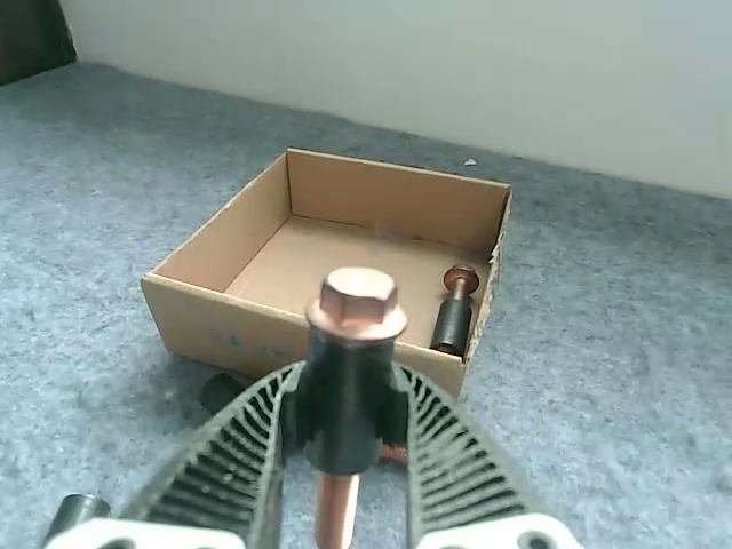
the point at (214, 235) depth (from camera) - 28.4 cm
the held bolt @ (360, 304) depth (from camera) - 9.7 cm
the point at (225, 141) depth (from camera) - 47.7 cm
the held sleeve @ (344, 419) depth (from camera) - 10.8 cm
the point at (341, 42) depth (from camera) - 47.3 cm
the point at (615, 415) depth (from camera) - 24.3 cm
